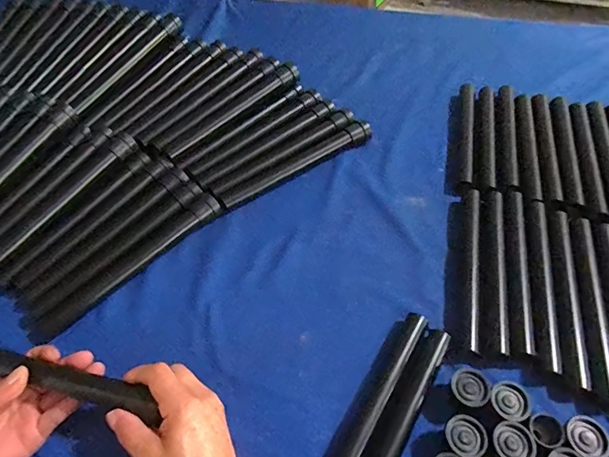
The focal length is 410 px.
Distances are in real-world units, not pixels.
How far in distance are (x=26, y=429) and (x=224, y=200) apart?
0.324 meters

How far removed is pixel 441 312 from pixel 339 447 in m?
0.179

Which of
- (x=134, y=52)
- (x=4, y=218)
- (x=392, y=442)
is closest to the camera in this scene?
(x=392, y=442)

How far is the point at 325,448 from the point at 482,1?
2.147m

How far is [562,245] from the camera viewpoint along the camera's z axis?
1.608ft

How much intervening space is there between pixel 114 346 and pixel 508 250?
46.0 centimetres

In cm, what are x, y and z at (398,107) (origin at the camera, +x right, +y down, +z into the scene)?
(15.5, -20.0, 68.0)

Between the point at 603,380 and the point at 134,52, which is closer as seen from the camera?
the point at 603,380

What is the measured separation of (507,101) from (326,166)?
12.07 inches

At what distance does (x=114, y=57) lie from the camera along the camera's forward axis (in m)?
0.664

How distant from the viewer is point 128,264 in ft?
1.654

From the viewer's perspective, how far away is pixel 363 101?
69.3 centimetres

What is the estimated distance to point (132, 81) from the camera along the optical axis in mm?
648

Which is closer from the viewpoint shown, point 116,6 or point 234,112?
point 234,112

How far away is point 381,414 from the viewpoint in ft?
1.292

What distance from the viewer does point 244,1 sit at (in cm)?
90.4

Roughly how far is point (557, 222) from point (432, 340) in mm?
226

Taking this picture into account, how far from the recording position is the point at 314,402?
42.4 cm

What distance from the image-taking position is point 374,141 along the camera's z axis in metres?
0.630

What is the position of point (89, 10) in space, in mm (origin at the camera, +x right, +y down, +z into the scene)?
(-374, -379, 719)

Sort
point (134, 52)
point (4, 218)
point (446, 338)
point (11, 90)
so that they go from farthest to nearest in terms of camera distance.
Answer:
1. point (134, 52)
2. point (11, 90)
3. point (4, 218)
4. point (446, 338)

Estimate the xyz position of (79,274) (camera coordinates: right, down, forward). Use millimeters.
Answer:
(-270, 55, 494)

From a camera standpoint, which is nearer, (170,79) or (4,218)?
(4,218)
